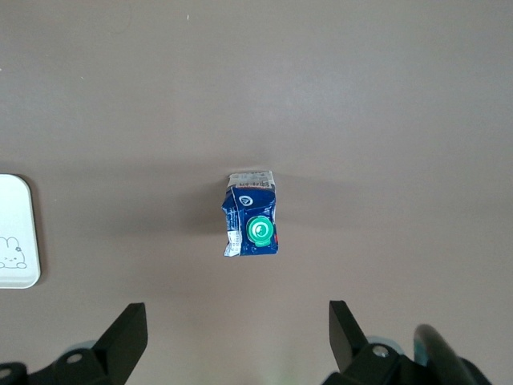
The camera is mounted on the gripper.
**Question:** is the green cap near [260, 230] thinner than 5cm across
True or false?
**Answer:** true

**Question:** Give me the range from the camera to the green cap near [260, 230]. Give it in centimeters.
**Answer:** 36.7cm

